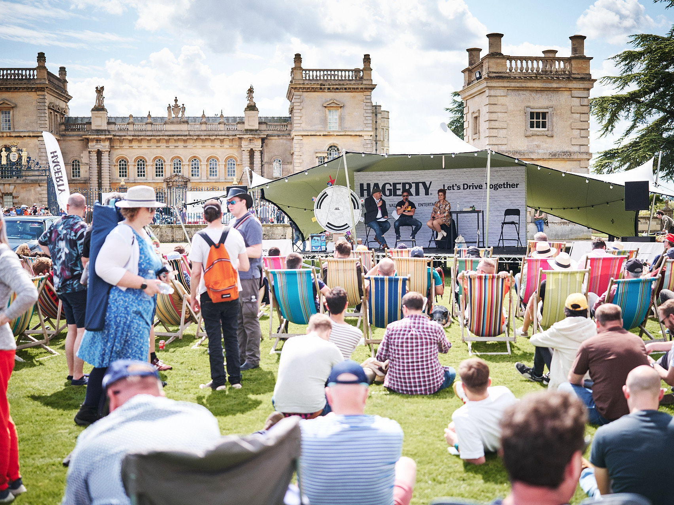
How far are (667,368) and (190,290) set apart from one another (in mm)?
4279

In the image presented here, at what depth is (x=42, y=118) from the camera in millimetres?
44940

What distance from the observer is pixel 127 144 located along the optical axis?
46.8 meters

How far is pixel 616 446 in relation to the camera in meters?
2.51

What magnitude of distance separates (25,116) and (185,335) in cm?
4538

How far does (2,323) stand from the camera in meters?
3.11

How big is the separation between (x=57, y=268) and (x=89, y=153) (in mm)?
46045

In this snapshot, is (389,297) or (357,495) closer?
(357,495)

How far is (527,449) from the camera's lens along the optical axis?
1501 millimetres

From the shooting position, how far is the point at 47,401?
5.05 meters

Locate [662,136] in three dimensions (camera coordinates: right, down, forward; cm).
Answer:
(1680, -600, 2843)

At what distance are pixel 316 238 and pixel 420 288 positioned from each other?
11.7 m

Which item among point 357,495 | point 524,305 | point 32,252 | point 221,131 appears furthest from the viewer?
point 221,131

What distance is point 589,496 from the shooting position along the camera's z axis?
2.91m

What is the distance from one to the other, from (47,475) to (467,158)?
1372 centimetres

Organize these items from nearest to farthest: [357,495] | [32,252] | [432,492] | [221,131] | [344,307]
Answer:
1. [357,495]
2. [432,492]
3. [344,307]
4. [32,252]
5. [221,131]

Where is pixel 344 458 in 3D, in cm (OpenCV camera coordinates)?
(3, 86, 233)

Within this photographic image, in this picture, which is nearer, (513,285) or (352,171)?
(513,285)

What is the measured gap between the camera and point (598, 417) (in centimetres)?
410

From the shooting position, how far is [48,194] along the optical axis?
918 inches

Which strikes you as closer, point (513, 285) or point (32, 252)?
point (513, 285)

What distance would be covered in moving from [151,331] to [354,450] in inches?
147

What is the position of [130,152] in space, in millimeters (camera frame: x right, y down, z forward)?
(-17264, -8321, 46849)
